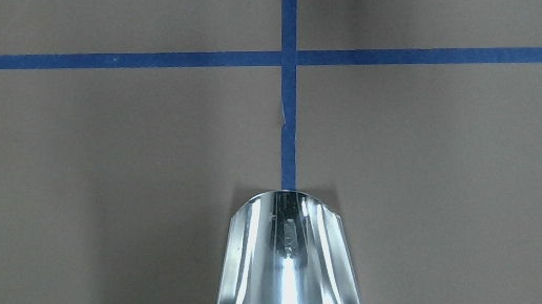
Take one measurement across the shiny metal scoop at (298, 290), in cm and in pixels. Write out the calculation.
True span ≈ 9.0 cm
Edges: (219, 290), (356, 290)
Apparent span = 356 - 219 = 137 px
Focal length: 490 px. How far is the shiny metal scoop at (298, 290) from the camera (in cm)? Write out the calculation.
Distance from the camera = focal length × true span / apparent span = 490 × 9.0 / 137 = 32.2 cm
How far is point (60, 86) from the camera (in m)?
0.338
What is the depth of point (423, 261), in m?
0.331
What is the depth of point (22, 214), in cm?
34.5
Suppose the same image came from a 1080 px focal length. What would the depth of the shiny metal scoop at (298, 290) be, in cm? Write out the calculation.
Distance from the camera = focal length × true span / apparent span = 1080 × 9.0 / 137 = 70.9 cm
